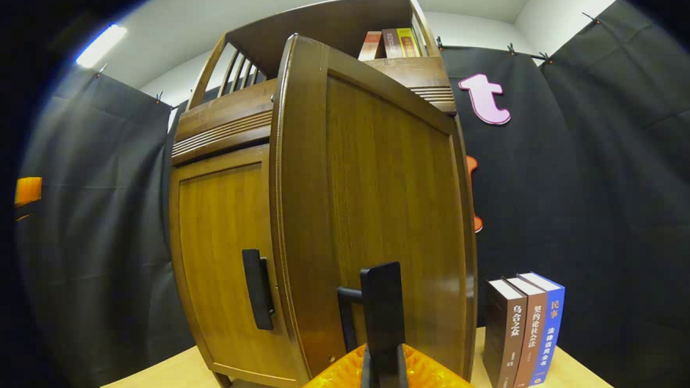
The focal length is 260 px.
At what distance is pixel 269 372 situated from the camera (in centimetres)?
35.7

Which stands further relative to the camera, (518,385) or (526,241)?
(526,241)

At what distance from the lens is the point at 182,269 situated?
0.41m

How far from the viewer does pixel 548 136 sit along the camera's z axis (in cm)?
81.7

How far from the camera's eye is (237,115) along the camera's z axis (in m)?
0.44

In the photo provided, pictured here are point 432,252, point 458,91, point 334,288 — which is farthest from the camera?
point 458,91

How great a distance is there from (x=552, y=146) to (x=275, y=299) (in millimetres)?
1180

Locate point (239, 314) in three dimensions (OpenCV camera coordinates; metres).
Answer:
(-0.202, 0.237, 0.379)

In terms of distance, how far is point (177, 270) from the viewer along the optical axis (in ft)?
1.36

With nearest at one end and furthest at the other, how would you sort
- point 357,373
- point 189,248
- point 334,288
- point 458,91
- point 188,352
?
point 357,373
point 334,288
point 189,248
point 188,352
point 458,91

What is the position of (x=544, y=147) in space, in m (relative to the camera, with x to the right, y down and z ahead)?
(0.828, -0.266, 0.813)

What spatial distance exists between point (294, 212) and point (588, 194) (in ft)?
3.84

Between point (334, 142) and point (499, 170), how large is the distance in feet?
2.93

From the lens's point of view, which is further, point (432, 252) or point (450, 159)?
point (450, 159)

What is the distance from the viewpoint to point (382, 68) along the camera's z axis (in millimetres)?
397

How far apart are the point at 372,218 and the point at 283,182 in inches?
3.36

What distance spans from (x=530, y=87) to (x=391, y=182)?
121.7 centimetres

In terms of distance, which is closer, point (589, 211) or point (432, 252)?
point (432, 252)

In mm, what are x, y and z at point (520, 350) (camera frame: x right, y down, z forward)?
(336, 336, 305)

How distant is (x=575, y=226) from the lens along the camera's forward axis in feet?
2.33

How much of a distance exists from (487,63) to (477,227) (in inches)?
37.26

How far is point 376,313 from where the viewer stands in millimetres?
122

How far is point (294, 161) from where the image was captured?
16.8 cm
